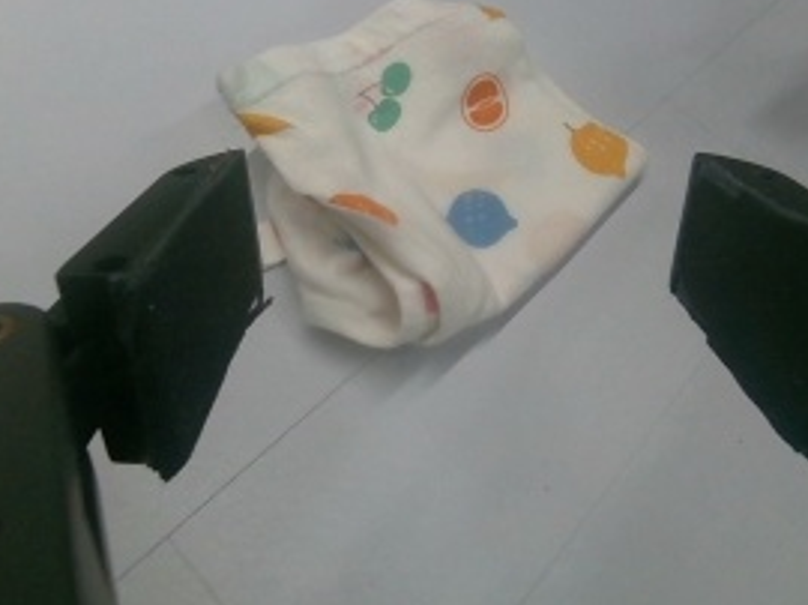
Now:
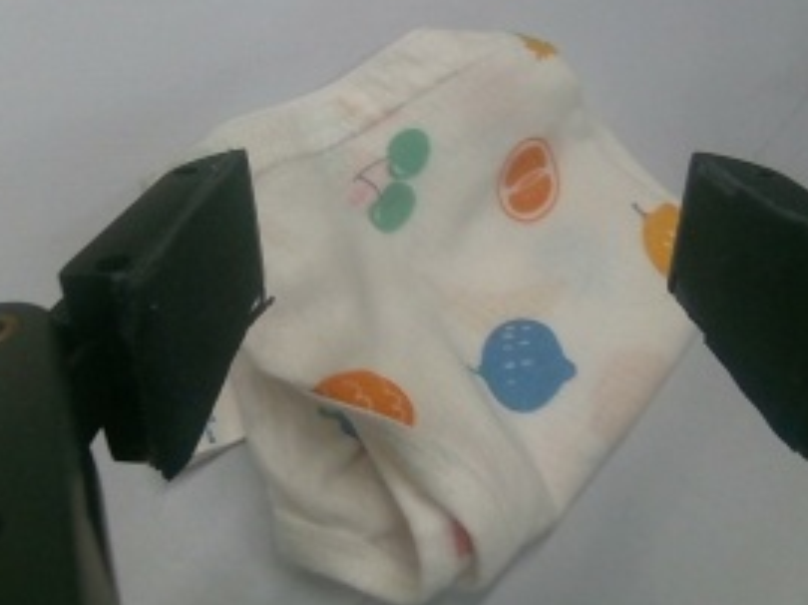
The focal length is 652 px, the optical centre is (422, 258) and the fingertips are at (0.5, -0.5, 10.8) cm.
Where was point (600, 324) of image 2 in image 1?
[536, 196]
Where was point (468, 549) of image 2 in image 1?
[433, 306]
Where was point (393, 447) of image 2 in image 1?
[382, 239]
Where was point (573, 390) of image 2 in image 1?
[515, 235]
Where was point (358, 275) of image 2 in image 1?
[359, 148]
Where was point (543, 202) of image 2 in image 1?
[496, 118]
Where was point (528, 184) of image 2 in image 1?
[485, 106]
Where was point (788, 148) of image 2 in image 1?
[692, 93]
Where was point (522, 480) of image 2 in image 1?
[474, 275]
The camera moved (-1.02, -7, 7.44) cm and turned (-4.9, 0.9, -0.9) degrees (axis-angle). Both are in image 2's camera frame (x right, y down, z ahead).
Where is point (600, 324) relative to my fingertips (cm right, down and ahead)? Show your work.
In image 1: (536, 196)
Lens distortion: small
Corrected for the turn = (536, 196) rotated by (4.9, -0.9, 0.9) degrees = (528, 141)
Parallax in y = 141 − 324 = -183 px
Pixels from centre = 141 − 258 = -117 px
Depth = (focal length × move down − pixels from centre × move ahead) ÷ parallax = (652 × (-7) − (-117) × 7.44) ÷ (-183) = (-4564 − (-870.48)) ÷ (-183) = -3693.52 ÷ (-183) = 20.2 cm
Right of the camera = (x − centre x) × depth ÷ focal length = (600 − 422) × 20.2 ÷ 652 = 5.5 cm
Down from the camera = (y − centre y) × depth ÷ focal length = (324 − 258) × 20.2 ÷ 652 = 2.0 cm
Offset = (right, down, depth) − fingertips = (5.5, 2.0, 20.2) − (0.5, -0.5, 10.8) = (5.0, 2.5, 9.4) cm
Between the fingers? no
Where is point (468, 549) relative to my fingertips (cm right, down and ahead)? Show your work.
In image 1: (433, 306)
Lens distortion: small
Corrected for the turn = (433, 306) rotated by (4.9, -0.9, 0.9) degrees = (422, 250)
Parallax in y = 250 − 549 = -299 px
Pixels from centre = 250 − 258 = -8 px
Depth = (focal length × move down − pixels from centre × move ahead) ÷ parallax = (652 × (-7) − (-8) × 7.44) ÷ (-299) = (-4564 − (-59.52)) ÷ (-299) = -4504.48 ÷ (-299) = 15.1 cm
Right of the camera = (x − centre x) × depth ÷ focal length = (468 − 422) × 15.1 ÷ 652 = 1.1 cm
Down from the camera = (y − centre y) × depth ÷ focal length = (549 − 258) × 15.1 ÷ 652 = 6.7 cm
Offset = (right, down, depth) − fingertips = (1.1, 6.7, 15.1) − (0.5, -0.5, 10.8) = (0.6, 7.2, 4.3) cm
Between the fingers? no
